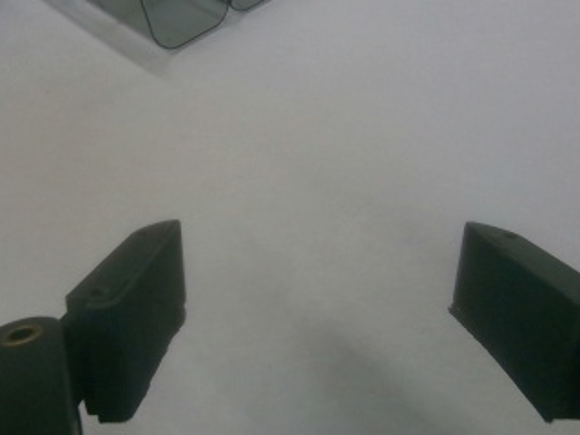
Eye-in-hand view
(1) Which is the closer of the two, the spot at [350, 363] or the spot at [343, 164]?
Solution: Checking the spot at [350, 363] against the spot at [343, 164], the one with less depth is the spot at [350, 363].
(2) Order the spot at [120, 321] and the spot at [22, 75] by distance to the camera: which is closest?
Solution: Of the two, the spot at [120, 321] and the spot at [22, 75], the one nearest the camera is the spot at [120, 321].
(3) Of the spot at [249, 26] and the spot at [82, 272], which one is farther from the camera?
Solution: Between the spot at [249, 26] and the spot at [82, 272], the one that lies farther from the camera is the spot at [249, 26].
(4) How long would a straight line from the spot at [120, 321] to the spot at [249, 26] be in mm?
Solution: Measured in 3D, the distance from the spot at [120, 321] to the spot at [249, 26] is 246 mm.
